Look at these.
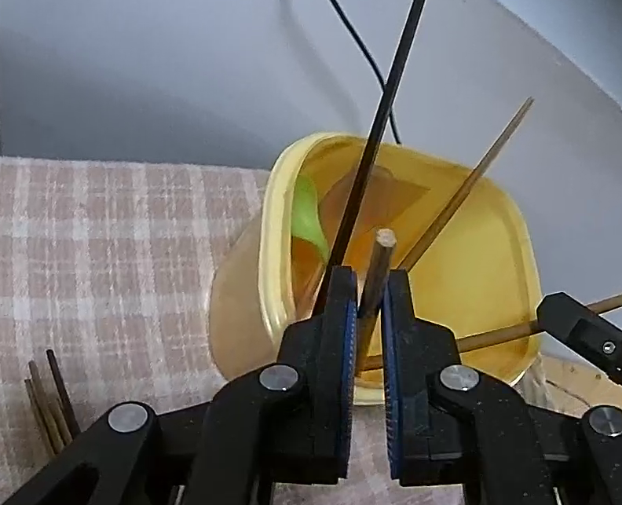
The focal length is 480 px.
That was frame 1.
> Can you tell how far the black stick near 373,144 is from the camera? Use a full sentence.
From the viewpoint of this photo, the black stick near 373,144 is 20.5 cm away.
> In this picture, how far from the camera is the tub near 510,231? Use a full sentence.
The distance between the lens and the tub near 510,231 is 24.6 cm.
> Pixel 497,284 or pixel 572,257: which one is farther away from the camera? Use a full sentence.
Checking pixel 497,284 against pixel 572,257, the farther from the camera turns out to be pixel 572,257.
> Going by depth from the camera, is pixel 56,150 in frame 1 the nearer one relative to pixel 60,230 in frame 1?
no
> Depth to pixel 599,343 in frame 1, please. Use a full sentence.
Pixel 599,343 in frame 1 appears at a camera distance of 16.8 cm.
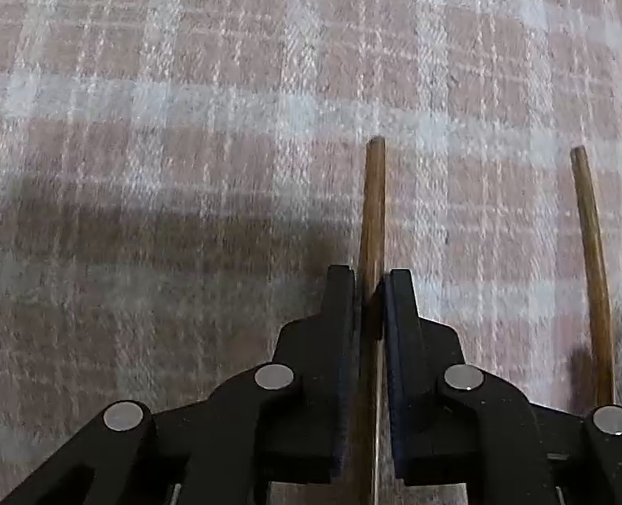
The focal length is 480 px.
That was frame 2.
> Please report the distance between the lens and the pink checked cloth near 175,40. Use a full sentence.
In this image, the depth of the pink checked cloth near 175,40 is roughly 11.1 cm.
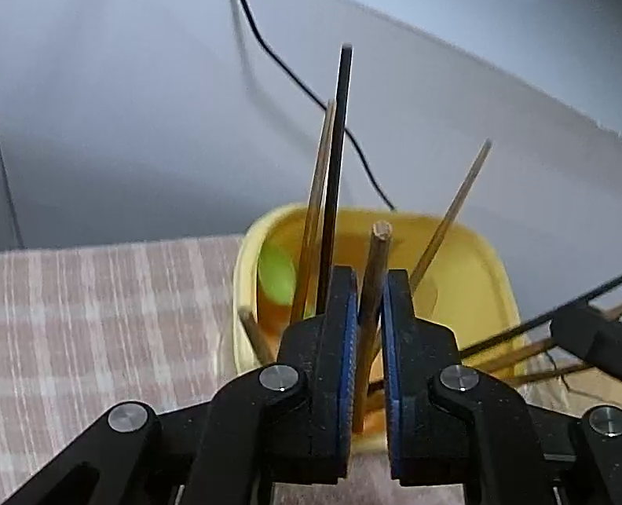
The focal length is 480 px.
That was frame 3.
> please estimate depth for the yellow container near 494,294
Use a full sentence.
Along the camera's viewing axis, the yellow container near 494,294 is 25.3 cm out.
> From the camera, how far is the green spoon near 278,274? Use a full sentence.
The photo places the green spoon near 278,274 at a depth of 23.9 cm.
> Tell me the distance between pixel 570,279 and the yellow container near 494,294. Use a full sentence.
The direct distance between pixel 570,279 and the yellow container near 494,294 works out to 29.0 cm.
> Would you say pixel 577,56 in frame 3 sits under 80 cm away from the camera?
yes
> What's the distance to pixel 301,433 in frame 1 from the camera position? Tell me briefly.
Pixel 301,433 in frame 1 is at a depth of 7.4 cm.
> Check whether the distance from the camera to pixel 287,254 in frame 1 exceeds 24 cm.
no
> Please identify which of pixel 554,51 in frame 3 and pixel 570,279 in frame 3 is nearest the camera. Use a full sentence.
Weighing pixel 554,51 in frame 3 against pixel 570,279 in frame 3 for camera distance, the nearer is pixel 554,51 in frame 3.
